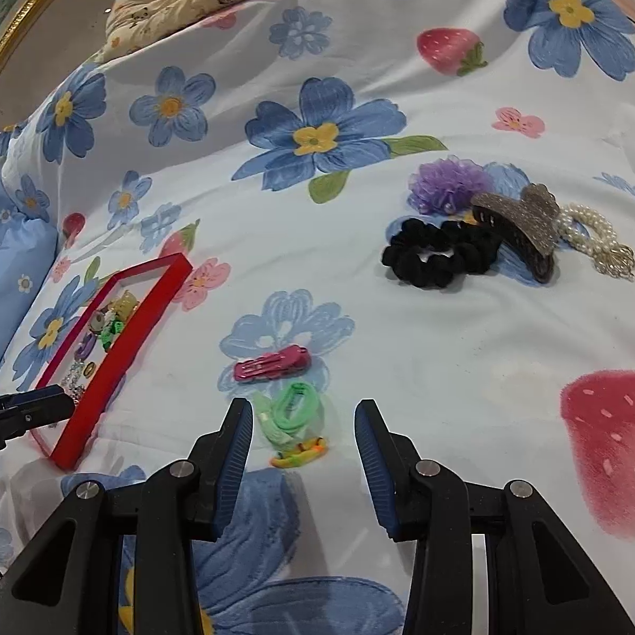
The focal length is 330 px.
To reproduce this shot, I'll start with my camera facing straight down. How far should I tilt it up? 45 degrees.
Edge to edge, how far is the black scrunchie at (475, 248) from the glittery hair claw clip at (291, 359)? 3 inches.
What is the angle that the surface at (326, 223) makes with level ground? 0 degrees.
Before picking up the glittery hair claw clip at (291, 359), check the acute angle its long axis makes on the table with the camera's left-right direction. 3 degrees.
